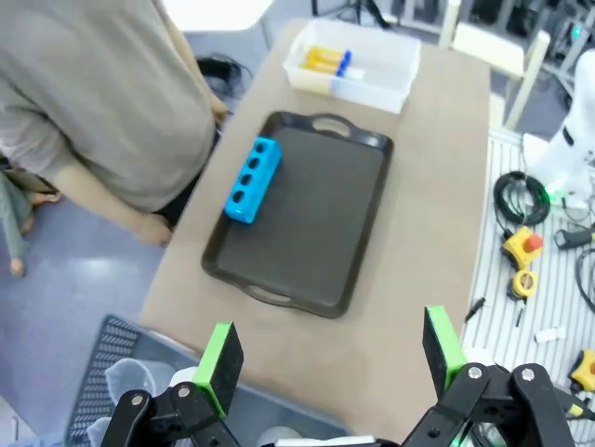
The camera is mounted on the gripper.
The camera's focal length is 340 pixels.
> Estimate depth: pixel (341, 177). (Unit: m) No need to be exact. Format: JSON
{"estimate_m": 0.68}
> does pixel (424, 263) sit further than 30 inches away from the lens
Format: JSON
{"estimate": false}
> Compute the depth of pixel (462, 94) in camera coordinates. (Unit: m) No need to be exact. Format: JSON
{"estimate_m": 0.74}
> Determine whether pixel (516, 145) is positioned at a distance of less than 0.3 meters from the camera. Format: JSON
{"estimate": false}
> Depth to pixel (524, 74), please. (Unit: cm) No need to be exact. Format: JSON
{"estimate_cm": 102}
